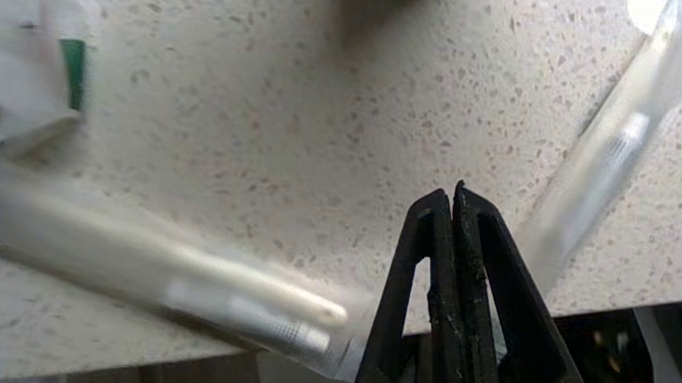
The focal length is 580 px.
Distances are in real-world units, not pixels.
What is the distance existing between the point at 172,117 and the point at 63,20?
5.3cm

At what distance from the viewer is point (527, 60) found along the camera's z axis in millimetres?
260

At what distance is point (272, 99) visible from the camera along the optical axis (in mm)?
261

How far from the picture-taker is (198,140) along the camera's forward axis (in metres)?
0.262

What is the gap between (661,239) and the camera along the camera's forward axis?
265 millimetres

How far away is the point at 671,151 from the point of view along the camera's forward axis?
26.2 cm

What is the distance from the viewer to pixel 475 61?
0.260 meters

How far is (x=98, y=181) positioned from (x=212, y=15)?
87 mm

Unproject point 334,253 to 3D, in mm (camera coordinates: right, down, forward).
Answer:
(-3, 29, 266)

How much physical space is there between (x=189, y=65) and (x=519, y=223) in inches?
6.40

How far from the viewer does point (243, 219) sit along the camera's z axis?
26.5 centimetres

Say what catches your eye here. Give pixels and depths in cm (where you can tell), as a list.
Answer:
- blurred long clear packet (128, 261)
- crumpled sachet (6, 63): 22.5 cm

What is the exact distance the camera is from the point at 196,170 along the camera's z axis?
263mm

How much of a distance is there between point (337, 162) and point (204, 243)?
2.72 inches

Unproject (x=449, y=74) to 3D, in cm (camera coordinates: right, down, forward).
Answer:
(4.9, -5.3, 26.0)
